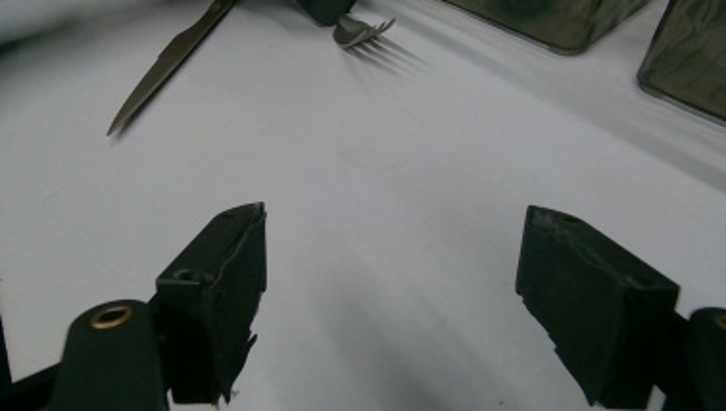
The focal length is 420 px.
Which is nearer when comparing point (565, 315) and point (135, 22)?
point (565, 315)

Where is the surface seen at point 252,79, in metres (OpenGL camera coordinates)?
(-0.063, 0.071, -0.233)

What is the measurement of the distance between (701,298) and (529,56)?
0.431ft

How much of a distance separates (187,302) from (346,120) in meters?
0.15

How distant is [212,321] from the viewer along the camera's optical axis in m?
0.07

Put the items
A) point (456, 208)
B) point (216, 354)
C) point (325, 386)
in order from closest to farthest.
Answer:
point (216, 354) < point (325, 386) < point (456, 208)

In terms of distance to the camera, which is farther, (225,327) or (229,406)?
(229,406)

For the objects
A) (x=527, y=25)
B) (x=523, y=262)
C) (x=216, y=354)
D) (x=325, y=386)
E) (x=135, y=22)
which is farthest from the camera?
(x=135, y=22)

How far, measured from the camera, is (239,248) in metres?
0.08

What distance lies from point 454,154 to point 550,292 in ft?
0.33

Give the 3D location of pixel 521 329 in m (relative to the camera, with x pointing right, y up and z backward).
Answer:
(0.049, -0.038, -0.130)

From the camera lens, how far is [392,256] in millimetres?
152

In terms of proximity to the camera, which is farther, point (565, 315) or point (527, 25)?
point (527, 25)

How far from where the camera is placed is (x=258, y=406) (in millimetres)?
128

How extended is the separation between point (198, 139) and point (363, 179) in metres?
0.09

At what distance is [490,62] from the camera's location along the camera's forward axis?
21.0 centimetres

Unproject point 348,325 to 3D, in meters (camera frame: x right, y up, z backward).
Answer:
(-0.005, -0.040, -0.139)

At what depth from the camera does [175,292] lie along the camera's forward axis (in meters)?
0.07

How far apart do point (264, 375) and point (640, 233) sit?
133mm

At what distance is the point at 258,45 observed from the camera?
0.25 m

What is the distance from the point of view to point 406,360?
0.13 meters

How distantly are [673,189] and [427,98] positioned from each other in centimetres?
10.4

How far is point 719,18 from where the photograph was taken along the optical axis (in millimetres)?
149
